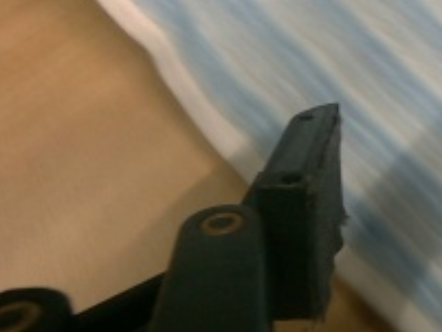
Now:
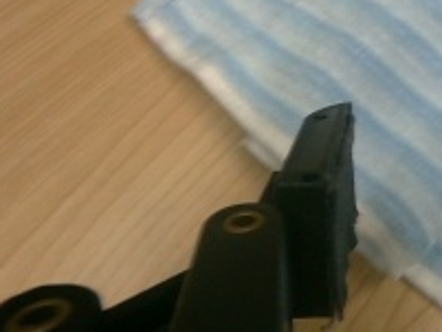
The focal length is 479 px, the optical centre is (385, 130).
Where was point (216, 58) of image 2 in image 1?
hidden
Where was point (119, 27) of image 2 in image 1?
[145, 89]
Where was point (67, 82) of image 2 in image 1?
[54, 183]
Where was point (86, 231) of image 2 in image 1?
out of view
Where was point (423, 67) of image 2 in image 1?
out of view
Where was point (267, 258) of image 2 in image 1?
on the gripper
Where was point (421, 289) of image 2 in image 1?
out of view
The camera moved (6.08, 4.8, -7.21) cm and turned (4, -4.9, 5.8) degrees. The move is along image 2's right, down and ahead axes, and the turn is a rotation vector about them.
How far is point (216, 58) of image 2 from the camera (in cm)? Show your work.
In image 1: hidden, so can't triangulate
Depth ≈ 19.7 cm
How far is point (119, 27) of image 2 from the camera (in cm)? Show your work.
In image 1: (145, 89)
Lens distortion: small
Without the rotation = (145, 89) rotated by (-4, 4.9, -5.8) degrees = (193, 145)
Disparity in y = 145 − 27 = 118 px
Pixels from centre = 145 − 130 = 15 px
Depth = (focal length × move down − pixels from centre × move ahead) ÷ disparity = (479 × 4.8 − 15 × (-7.21)) ÷ 118 = (2299.2 − (-108.15)) ÷ 118 = 2407.35 ÷ 118 = 20.4 cm
